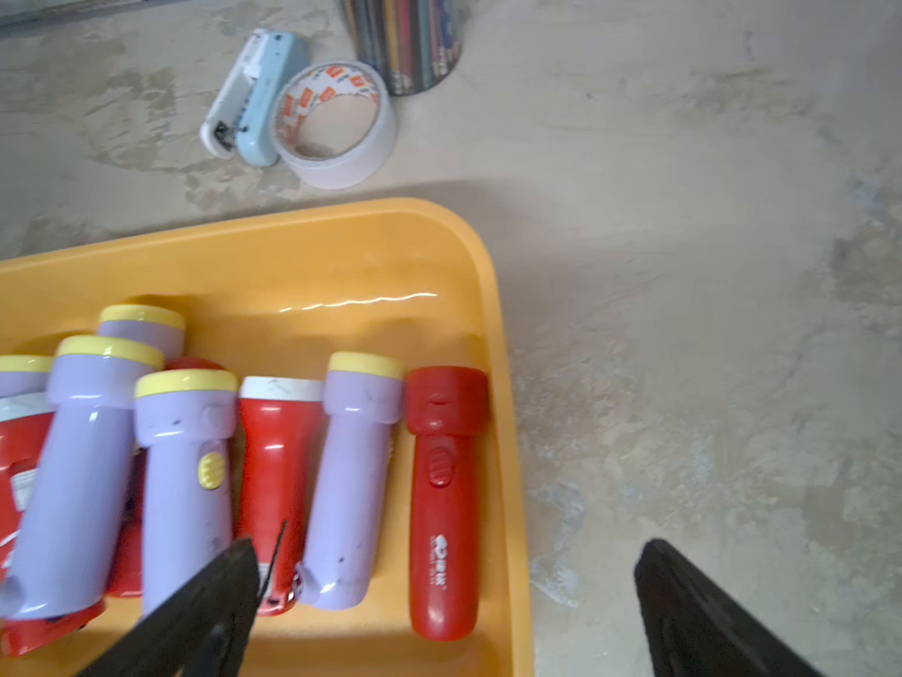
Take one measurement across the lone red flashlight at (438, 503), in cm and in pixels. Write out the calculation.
True size ≈ 3.4 cm
Endpoints: (411, 503), (478, 503)
Size in the image = 478 − 411 = 67 px
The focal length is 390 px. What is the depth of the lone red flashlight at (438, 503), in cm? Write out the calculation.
Depth = focal length × true size / size in the image = 390 × 3.4 / 67 = 19.8 cm
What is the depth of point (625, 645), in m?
0.200
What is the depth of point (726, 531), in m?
0.205
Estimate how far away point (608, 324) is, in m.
0.241
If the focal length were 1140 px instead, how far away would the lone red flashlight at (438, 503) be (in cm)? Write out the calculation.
Depth = focal length × true size / size in the image = 1140 × 3.4 / 67 = 57.9 cm
